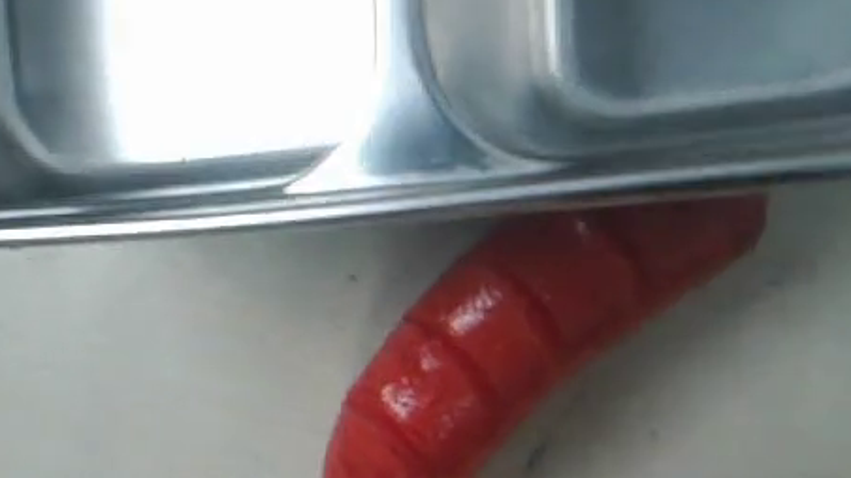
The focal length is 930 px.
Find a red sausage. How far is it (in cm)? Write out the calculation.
Location: (522, 345)
Opposite edges: (460, 259), (563, 379)
Span in the image = √((563 − 460)² + (379 − 259)²) = 158 px
Real span ≈ 2.5 cm
Depth = focal length × real span / span in the image = 930 × 2.5 / 158 = 14.7 cm
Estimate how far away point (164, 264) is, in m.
0.205
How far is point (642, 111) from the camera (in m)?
0.160
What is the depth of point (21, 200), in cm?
20.2
